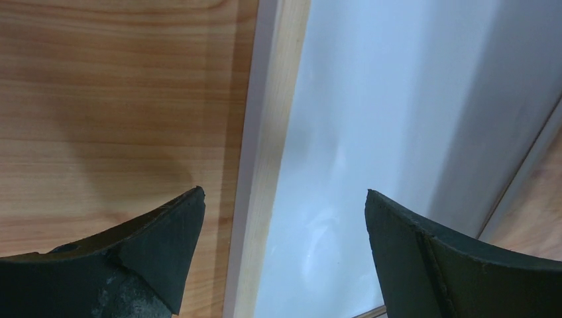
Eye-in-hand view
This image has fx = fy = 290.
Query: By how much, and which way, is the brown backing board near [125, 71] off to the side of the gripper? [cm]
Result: For the fingers to line up with the brown backing board near [125, 71], the hand should shift 6.6 cm left.
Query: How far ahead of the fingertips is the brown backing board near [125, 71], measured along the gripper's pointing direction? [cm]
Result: Only counting the approach direction, the brown backing board near [125, 71] is forward of the fingertip plane by 2.3 cm.
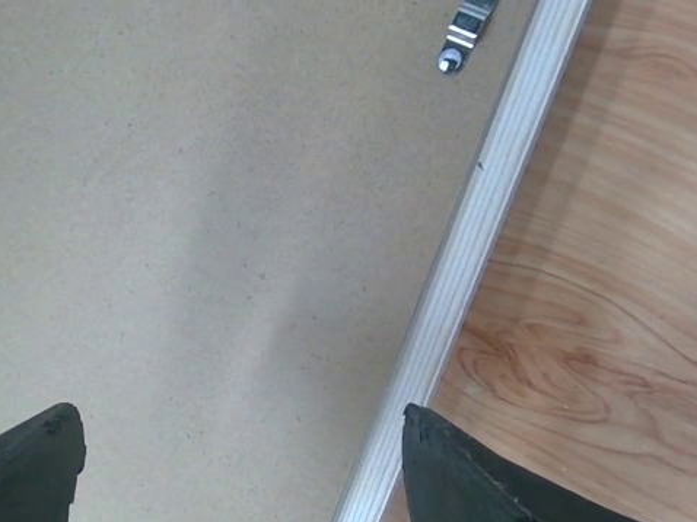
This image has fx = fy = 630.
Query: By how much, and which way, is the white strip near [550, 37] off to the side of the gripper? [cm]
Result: For the fingers to line up with the white strip near [550, 37], the hand should shift 8.3 cm right.
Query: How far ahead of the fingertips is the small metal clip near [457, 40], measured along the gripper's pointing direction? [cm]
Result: Only counting the approach direction, the small metal clip near [457, 40] is forward of the fingertip plane by 9.6 cm.
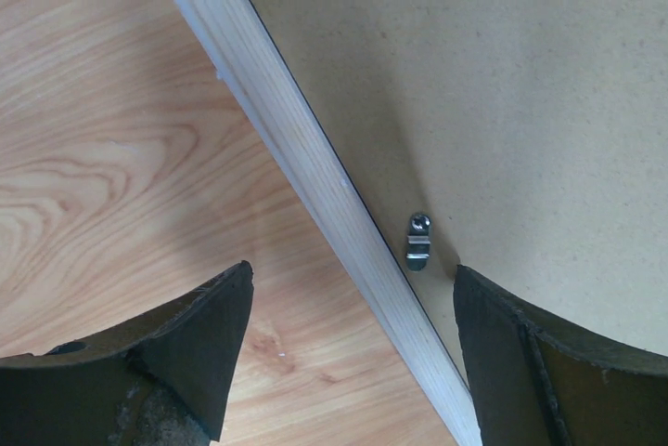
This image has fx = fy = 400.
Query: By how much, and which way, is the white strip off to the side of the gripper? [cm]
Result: For the fingers to line up with the white strip, the hand should shift 3.6 cm left.
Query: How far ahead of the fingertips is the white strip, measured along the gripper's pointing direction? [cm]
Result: Only counting the approach direction, the white strip is forward of the fingertip plane by 3.7 cm.
